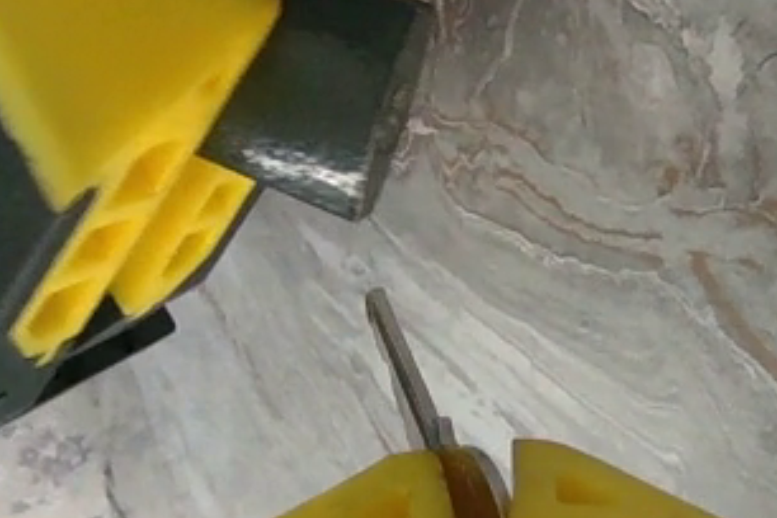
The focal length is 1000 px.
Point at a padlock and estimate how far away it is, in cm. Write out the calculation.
Pixel: (313, 112)
Edge pixels: (251, 66), (407, 112)
Apparent size = sqrt((407 - 251)^2 + (112 - 66)^2) = 163 px
Real size ≈ 2.2 cm
Depth = focal length * real size / apparent size = 1000 * 2.2 / 163 = 13.5 cm
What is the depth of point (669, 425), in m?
0.14
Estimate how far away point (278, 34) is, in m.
0.14
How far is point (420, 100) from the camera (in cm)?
19.5
